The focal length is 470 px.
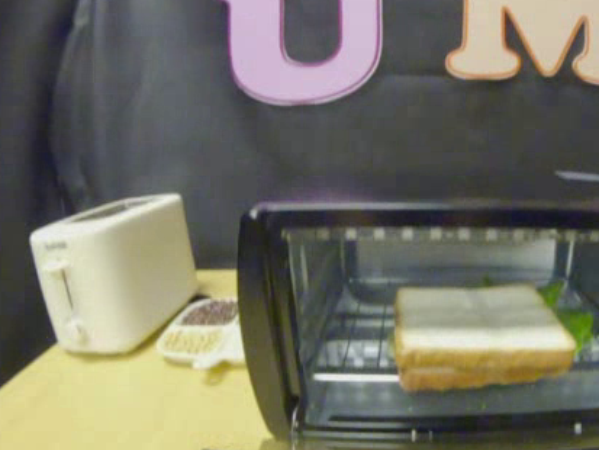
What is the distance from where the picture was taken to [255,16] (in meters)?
0.741

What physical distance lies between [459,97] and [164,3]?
574mm

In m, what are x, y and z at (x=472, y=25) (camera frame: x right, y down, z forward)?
(0.239, -0.368, 0.649)

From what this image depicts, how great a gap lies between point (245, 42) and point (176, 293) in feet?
1.563

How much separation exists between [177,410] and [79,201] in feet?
2.150

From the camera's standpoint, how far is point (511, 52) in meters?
0.644

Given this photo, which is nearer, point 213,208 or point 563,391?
point 563,391

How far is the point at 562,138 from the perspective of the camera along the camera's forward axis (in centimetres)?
65.5

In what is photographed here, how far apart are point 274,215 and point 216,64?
616 mm

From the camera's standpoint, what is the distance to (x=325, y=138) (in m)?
0.756

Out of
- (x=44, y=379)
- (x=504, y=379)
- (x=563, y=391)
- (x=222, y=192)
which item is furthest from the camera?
(x=222, y=192)

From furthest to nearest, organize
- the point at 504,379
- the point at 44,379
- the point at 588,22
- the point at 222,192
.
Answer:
the point at 222,192 > the point at 588,22 > the point at 44,379 > the point at 504,379

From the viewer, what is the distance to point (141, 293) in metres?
0.533

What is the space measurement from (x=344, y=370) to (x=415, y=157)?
49.5cm

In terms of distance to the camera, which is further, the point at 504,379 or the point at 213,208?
the point at 213,208

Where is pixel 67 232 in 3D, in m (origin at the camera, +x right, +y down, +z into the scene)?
(-0.259, -0.001, 0.482)

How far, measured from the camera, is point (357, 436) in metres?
0.284

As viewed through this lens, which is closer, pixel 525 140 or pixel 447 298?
pixel 447 298

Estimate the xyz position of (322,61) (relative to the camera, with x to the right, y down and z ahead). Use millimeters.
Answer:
(22, -302, 729)

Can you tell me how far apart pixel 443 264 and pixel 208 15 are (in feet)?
2.117

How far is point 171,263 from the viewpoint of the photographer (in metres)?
0.605

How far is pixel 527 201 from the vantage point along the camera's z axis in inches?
9.71

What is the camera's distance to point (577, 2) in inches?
23.37
